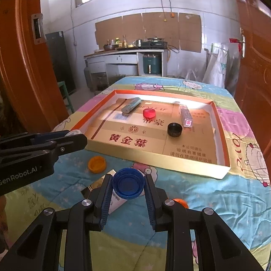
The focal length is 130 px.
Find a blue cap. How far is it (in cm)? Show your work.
Location: (128, 186)
Endpoints: (128, 167), (128, 199)
Apparent size = 199 − 167 = 32 px
Physical size ≈ 3.0 cm
Distance = focal length × physical size / apparent size = 130 × 3.0 / 32 = 12.2 cm
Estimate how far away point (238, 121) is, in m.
0.269
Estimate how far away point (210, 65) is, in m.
1.051
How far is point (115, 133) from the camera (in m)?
0.271
